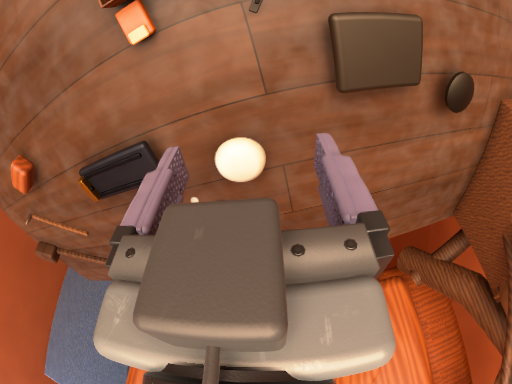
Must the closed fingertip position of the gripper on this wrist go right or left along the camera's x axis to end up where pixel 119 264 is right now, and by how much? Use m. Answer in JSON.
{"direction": "left", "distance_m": 0.045}

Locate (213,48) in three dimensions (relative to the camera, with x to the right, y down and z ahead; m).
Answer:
(-0.048, -0.163, 0.215)

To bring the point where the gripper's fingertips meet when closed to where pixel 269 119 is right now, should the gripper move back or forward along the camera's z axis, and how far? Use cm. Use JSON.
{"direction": "forward", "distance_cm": 13.2}

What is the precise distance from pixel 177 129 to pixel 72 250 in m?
0.592

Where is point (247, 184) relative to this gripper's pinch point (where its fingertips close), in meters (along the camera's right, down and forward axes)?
(-0.009, 0.014, 0.215)

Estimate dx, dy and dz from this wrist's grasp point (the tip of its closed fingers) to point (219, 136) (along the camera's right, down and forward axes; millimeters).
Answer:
(-45, -51, 146)

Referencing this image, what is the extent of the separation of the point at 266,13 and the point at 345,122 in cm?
18.4

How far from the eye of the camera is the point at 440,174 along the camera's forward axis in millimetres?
381

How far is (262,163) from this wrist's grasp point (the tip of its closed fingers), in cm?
16.7

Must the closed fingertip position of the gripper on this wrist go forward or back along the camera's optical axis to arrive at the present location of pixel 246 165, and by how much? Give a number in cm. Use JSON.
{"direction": "forward", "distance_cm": 15.9}

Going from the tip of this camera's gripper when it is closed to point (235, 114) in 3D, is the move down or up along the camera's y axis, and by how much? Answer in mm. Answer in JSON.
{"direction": "up", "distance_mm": 75}

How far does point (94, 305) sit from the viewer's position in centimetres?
119.1

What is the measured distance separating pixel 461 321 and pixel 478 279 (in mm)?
981

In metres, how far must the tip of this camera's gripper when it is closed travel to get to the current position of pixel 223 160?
0.160

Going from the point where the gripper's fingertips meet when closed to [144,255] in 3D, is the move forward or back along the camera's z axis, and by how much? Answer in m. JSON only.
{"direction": "back", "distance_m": 0.084}

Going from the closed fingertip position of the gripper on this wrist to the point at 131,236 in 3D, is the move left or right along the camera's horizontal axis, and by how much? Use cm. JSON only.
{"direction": "left", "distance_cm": 4.4}

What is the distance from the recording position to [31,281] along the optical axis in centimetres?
108.8

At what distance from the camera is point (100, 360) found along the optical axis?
0.890m

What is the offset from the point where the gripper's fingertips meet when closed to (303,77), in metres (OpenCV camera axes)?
(0.064, -0.115, 0.090)

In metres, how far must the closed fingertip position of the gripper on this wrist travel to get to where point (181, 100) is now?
0.163
